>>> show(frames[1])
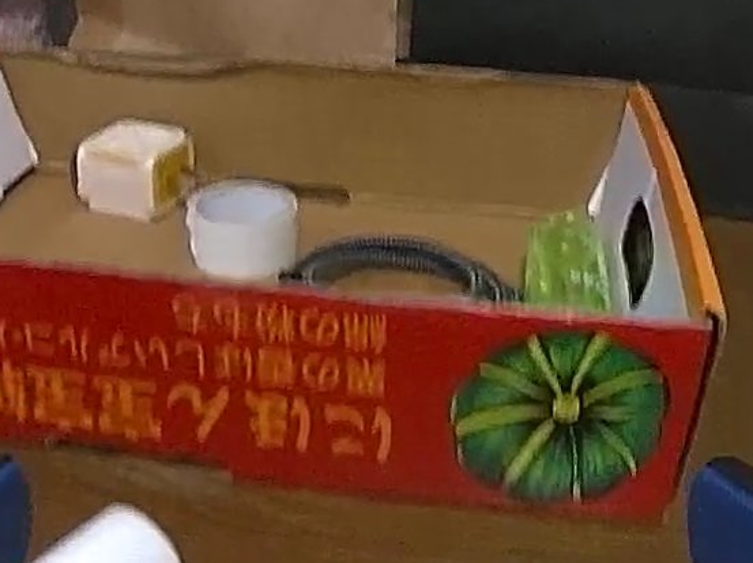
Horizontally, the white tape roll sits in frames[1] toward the left.
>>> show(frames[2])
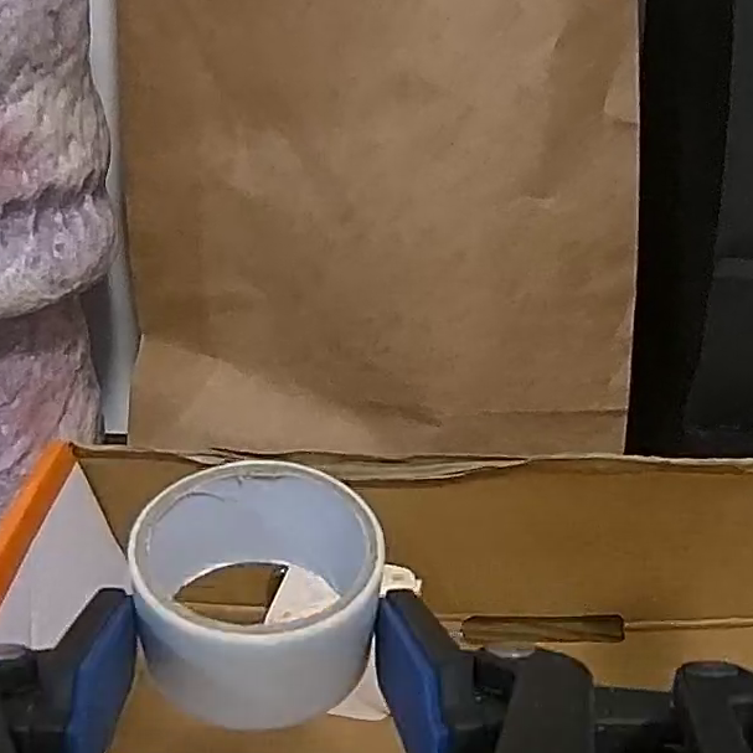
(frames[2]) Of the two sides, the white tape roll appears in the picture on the left.
